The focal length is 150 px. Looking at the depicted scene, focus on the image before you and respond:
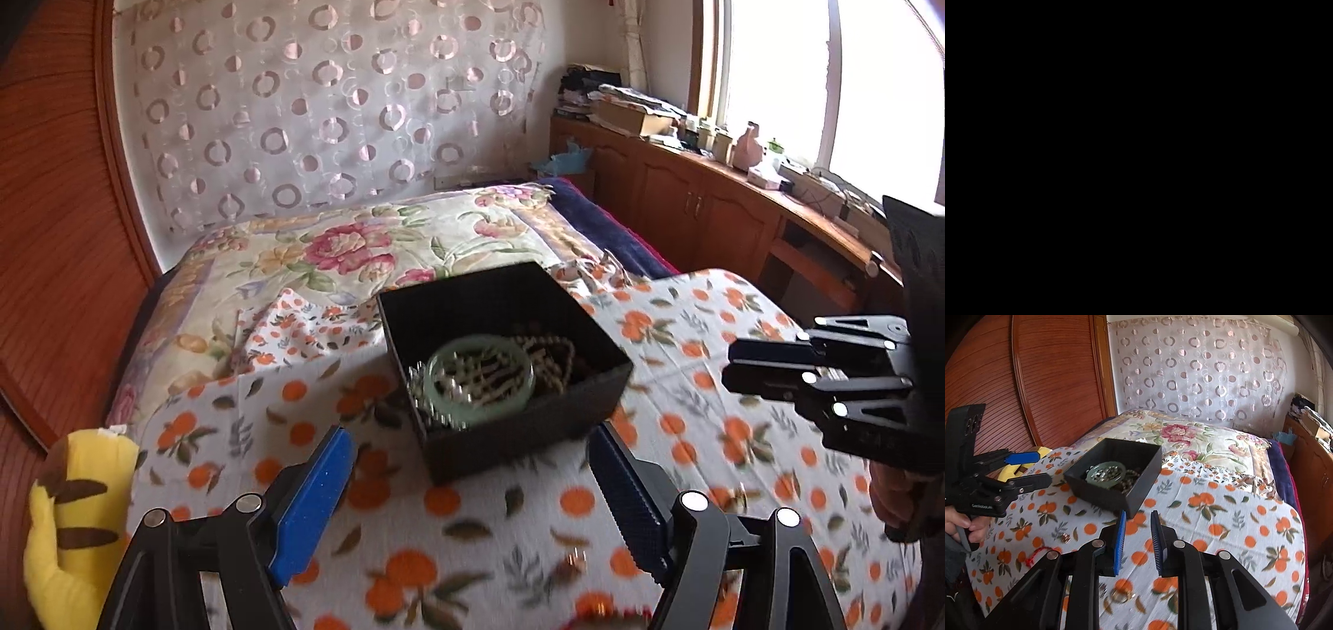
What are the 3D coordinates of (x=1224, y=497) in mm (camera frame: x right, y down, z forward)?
(148, 32, 224)

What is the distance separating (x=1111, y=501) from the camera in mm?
202

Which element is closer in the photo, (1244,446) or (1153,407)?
(1244,446)

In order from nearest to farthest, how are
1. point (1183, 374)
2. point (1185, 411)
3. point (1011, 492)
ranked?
point (1011, 492), point (1183, 374), point (1185, 411)

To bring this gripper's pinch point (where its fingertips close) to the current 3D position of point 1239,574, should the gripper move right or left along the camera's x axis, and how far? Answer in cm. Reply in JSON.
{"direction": "right", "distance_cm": 5.1}

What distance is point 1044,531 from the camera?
0.675 feet

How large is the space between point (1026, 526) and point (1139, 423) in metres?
1.112

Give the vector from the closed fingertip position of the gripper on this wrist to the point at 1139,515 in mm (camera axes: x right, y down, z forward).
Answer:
(0, 19, 91)

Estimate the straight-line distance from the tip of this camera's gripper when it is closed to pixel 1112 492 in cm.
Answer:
6.7

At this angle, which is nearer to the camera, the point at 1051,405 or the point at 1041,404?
the point at 1041,404

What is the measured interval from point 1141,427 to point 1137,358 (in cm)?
131.6

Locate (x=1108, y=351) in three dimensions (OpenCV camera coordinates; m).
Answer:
(-0.431, -1.857, 1.560)

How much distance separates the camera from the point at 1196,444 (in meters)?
0.890

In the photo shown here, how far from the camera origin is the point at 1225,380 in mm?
1275

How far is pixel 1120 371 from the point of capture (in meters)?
1.778

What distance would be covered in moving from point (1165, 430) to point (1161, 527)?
1.057m

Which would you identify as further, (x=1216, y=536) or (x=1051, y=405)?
(x=1051, y=405)

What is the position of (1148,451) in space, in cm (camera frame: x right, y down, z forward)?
(1.9, -4.9, 27.0)

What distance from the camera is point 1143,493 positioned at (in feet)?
0.747

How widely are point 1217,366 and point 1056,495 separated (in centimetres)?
198.7

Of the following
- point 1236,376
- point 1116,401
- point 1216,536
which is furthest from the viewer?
point 1116,401

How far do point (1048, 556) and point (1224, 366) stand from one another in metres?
2.043

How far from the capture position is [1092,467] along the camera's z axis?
0.931 feet

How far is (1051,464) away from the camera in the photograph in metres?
0.361

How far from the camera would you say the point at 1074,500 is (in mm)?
256

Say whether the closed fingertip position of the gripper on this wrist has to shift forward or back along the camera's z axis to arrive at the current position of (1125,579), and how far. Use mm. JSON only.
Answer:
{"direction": "forward", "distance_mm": 19}

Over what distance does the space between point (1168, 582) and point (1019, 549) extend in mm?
242
